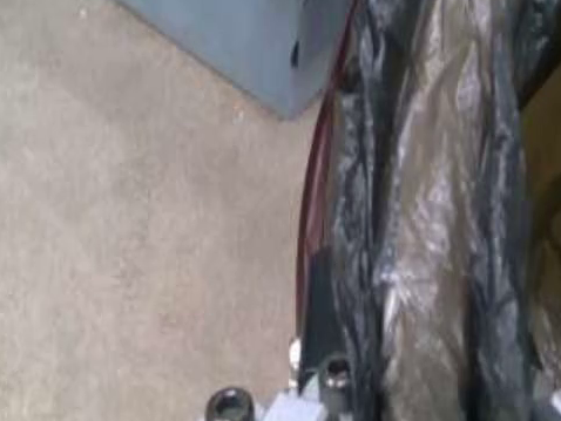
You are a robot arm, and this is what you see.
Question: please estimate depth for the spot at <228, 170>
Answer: about 0.577 m

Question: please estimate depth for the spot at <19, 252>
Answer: about 0.510 m

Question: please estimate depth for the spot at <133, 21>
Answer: about 0.690 m

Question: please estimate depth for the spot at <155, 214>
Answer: about 0.540 m

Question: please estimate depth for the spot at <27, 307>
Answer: about 0.482 m

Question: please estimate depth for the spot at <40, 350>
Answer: about 0.464 m

